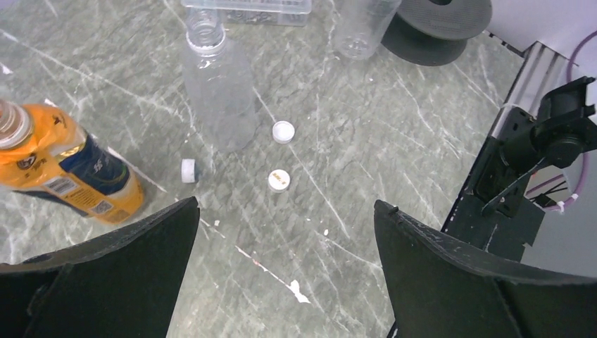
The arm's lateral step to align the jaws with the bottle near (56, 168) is 178 millimeters left.
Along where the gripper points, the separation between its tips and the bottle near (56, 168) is 63 millimeters.
